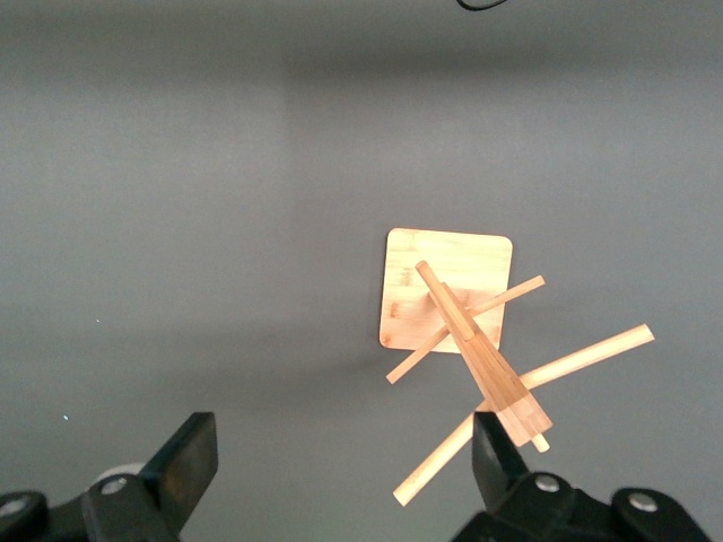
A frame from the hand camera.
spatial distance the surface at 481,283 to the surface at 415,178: 16.3 cm
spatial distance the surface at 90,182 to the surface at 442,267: 47.5 cm
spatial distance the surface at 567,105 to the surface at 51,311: 73.9 cm
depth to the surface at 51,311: 60.0 cm
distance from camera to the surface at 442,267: 57.3 cm
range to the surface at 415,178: 56.2 cm
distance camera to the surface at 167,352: 60.8 cm
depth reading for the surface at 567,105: 54.4 cm
